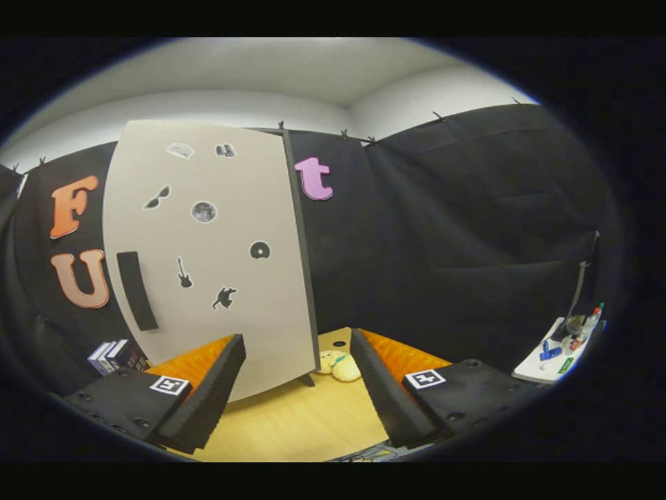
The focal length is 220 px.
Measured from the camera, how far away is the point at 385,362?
10.9 cm

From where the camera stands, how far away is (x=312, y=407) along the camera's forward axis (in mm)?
481

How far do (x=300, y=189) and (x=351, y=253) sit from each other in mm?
415

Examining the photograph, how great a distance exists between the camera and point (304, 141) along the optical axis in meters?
1.030

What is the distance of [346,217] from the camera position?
111.0cm

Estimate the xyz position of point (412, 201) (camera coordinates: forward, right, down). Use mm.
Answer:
(1079, 473, -260)

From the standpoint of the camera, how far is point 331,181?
108.3cm

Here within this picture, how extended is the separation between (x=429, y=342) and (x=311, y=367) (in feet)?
2.763

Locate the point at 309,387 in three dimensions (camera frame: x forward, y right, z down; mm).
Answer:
(576, -38, 461)

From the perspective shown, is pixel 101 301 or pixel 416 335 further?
pixel 416 335

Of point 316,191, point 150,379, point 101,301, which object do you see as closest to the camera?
point 150,379

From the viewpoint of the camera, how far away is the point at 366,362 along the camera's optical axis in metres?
0.119

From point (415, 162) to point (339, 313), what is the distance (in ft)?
3.050

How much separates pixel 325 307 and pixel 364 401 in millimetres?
598

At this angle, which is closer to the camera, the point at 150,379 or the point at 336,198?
the point at 150,379

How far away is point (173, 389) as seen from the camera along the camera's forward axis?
5.2 cm

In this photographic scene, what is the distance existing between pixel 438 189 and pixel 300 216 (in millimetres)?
852

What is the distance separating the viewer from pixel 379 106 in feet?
5.774

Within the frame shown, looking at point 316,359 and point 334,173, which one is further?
point 334,173

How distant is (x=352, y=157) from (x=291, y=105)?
1.146 meters

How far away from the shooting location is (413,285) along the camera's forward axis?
1110 mm

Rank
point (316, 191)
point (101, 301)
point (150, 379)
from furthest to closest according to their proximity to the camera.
point (316, 191), point (101, 301), point (150, 379)

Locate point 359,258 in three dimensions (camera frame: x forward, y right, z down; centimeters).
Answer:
(113.6, 14.2, 4.6)
